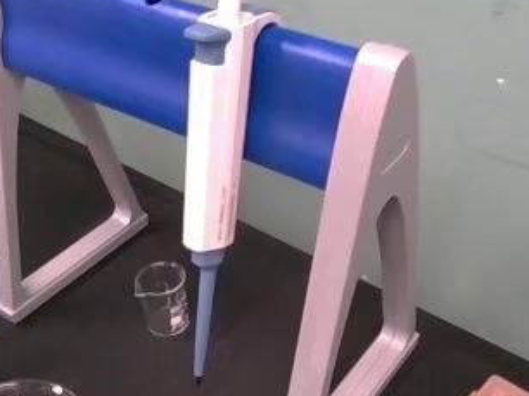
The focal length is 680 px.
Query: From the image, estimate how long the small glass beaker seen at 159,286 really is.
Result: 60 mm
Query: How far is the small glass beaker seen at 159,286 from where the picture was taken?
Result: 555 mm
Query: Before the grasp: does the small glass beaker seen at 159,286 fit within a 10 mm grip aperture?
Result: no
